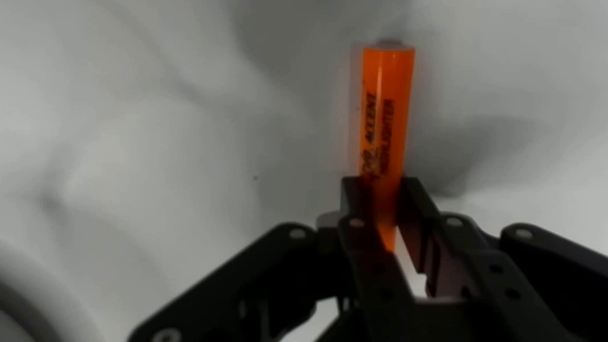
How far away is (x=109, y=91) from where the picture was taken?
0.163 metres

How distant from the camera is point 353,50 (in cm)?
15.3

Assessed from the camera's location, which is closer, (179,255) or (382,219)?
(382,219)

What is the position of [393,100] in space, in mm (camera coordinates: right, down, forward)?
(31, -24, 142)

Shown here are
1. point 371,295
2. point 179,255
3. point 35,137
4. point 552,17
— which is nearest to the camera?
point 371,295

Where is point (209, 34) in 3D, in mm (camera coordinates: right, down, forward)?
(-35, -50, 152)

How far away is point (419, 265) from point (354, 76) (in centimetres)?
7.2

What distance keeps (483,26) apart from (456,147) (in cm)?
4.6

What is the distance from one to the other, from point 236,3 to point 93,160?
90mm

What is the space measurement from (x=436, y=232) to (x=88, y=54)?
14.1 cm

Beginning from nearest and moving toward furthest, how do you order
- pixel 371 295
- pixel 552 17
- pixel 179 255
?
pixel 371 295
pixel 552 17
pixel 179 255

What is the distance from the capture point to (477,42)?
0.492 ft

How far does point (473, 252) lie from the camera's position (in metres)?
0.105

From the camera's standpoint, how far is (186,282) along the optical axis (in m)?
0.202

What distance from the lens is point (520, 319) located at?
8.0 centimetres

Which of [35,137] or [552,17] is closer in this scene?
[552,17]

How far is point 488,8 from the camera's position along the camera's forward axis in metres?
0.145

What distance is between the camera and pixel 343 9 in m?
0.147

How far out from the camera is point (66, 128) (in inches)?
6.70

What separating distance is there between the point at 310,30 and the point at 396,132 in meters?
0.048

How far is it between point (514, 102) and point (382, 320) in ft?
0.380

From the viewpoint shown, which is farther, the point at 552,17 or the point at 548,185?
the point at 548,185

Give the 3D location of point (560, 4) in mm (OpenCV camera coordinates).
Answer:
(89, -58, 144)
